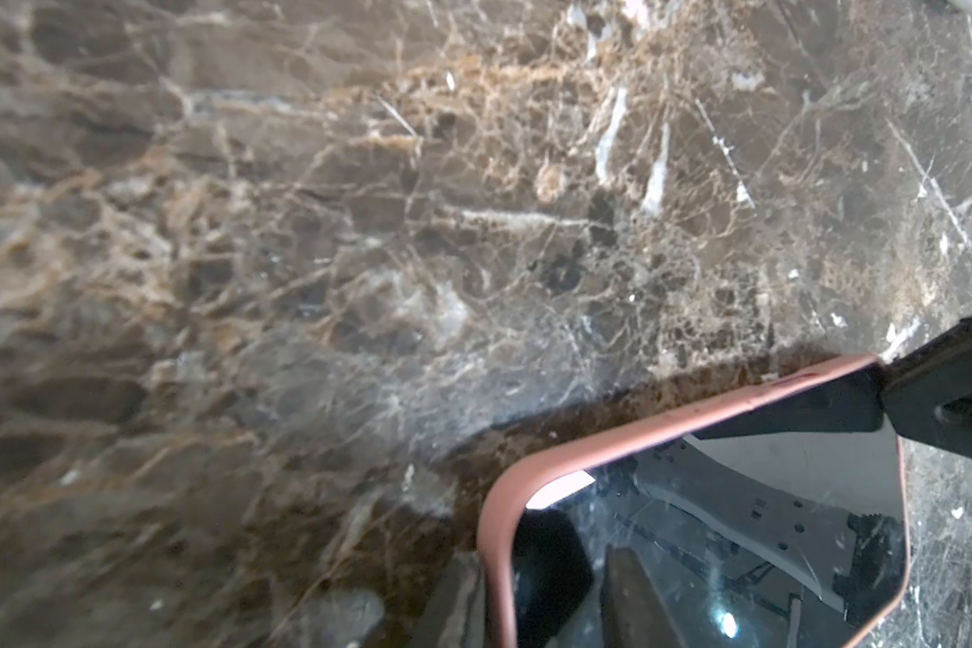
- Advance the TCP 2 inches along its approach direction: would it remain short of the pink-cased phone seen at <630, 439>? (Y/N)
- N
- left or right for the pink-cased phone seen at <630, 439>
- Right
